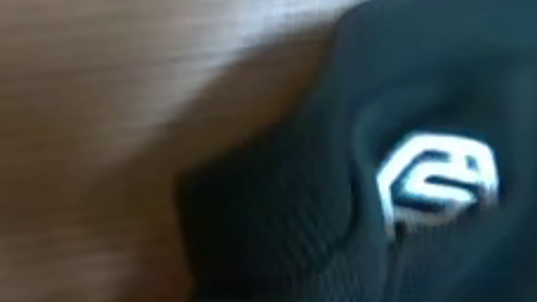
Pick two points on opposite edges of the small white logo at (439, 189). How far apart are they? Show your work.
Physical span ≈ 1.7 cm
Edges: (427, 133), (447, 223)
Span in the image = sqrt((447 - 427)^2 + (223 - 133)^2) = 92 px
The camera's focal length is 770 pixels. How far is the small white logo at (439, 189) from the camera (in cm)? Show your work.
Depth = focal length * physical span / span in the image = 770 * 1.7 / 92 = 14.2 cm
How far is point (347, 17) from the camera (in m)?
0.143
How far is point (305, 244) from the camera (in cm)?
10.8
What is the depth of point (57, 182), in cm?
13.4
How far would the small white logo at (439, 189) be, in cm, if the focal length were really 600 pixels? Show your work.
Depth = focal length * physical span / span in the image = 600 * 1.7 / 92 = 11.1 cm
